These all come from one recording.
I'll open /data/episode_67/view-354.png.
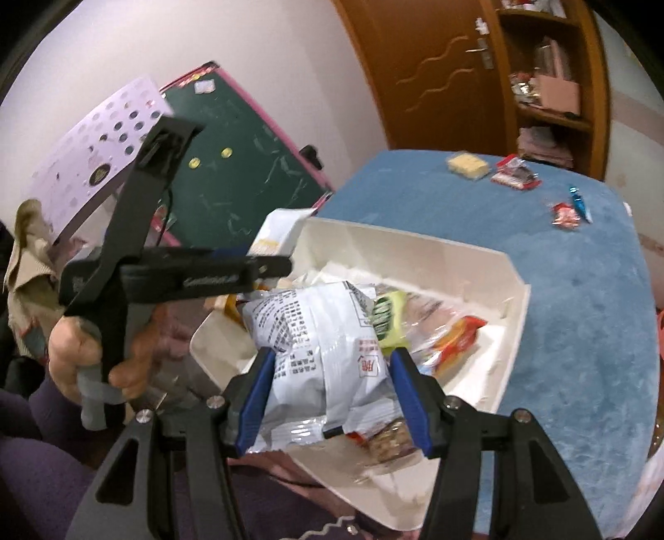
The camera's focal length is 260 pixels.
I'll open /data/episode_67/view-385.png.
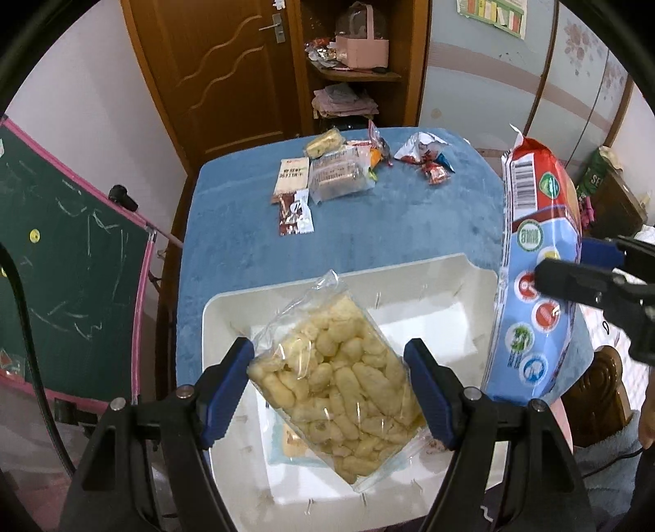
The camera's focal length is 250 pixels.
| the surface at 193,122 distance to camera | 119 centimeters |
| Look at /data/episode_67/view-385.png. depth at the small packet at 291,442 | 22 centimeters |
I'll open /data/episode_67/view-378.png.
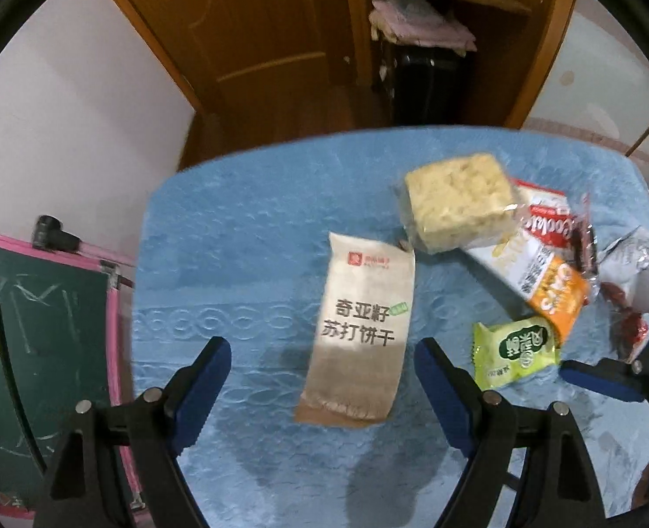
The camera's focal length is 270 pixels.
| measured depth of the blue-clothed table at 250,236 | 21 centimeters |
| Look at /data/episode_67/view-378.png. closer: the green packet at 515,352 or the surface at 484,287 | the green packet at 515,352 |
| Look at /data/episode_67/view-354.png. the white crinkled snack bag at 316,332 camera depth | 11 centimeters |
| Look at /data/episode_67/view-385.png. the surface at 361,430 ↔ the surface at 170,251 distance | 137 centimeters |
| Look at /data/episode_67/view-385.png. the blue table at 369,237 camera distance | 37 centimeters |
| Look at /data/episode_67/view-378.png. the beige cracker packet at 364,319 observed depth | 17 centimeters |
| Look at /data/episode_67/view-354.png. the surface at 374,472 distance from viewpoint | 20 centimeters |
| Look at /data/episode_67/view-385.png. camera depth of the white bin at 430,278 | 28 centimeters |
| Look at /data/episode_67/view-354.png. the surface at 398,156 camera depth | 58 centimeters |
